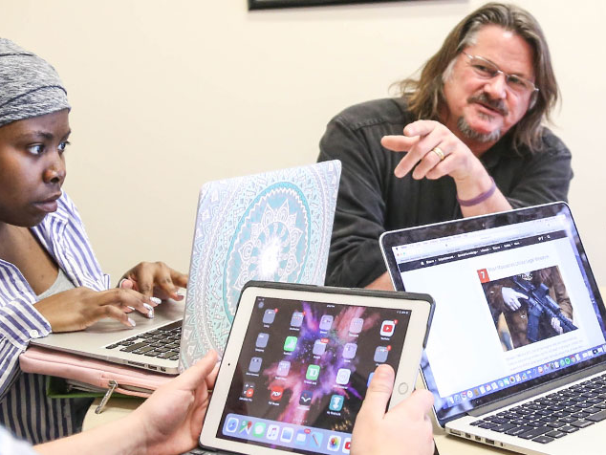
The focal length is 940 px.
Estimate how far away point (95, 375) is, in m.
1.258
